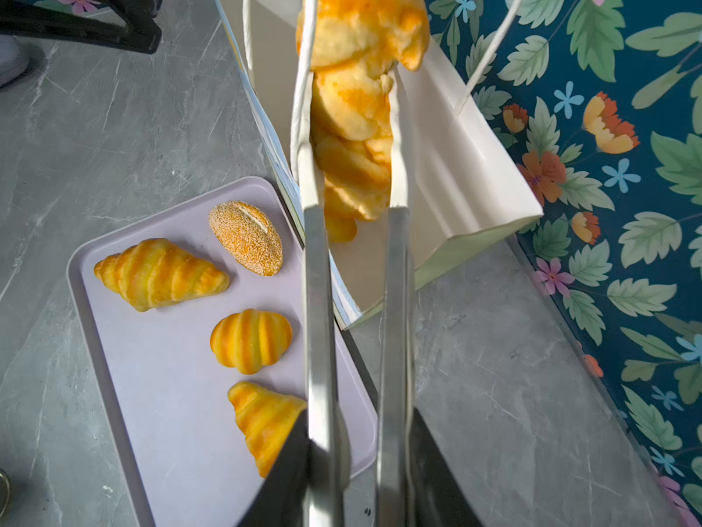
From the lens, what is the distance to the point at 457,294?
417 mm

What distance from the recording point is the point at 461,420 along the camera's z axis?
381mm

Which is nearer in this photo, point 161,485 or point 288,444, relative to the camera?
point 288,444

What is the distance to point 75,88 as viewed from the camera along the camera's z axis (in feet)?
1.44

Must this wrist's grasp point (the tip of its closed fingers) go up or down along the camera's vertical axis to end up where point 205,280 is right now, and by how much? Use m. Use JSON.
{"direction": "up", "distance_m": 0.028}

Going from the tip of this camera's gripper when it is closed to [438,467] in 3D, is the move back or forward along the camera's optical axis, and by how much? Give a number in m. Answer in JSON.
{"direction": "back", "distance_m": 0.026}

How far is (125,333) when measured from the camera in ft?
1.21

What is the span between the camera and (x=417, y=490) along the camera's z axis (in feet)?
0.22

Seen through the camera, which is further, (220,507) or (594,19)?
(220,507)

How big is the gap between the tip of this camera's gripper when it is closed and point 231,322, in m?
0.29

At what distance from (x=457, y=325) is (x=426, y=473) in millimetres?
366

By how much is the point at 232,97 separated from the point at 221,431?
440 millimetres

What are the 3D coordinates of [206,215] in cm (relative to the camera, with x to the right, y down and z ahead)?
(-19.8, -6.3, 41.0)

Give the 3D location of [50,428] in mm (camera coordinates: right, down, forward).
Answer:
(-337, 173, 344)

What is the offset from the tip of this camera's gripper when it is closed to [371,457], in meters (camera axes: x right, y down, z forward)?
(0.024, 0.167, 0.261)

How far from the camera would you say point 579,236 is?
0.37m

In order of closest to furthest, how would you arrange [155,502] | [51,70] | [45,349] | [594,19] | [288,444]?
[288,444] < [594,19] < [155,502] < [45,349] < [51,70]

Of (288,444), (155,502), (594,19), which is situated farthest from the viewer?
(155,502)

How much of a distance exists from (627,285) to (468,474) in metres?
0.28

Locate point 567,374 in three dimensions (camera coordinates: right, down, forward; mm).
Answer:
(297, 143, 405)

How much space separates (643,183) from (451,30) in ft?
1.02

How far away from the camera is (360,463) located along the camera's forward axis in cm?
35.6

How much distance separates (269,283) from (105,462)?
9.94 inches

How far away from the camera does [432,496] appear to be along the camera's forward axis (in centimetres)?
6.2

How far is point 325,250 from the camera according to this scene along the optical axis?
0.10 m

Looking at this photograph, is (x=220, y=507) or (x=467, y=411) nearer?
(x=220, y=507)

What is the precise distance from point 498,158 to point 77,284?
47.5cm
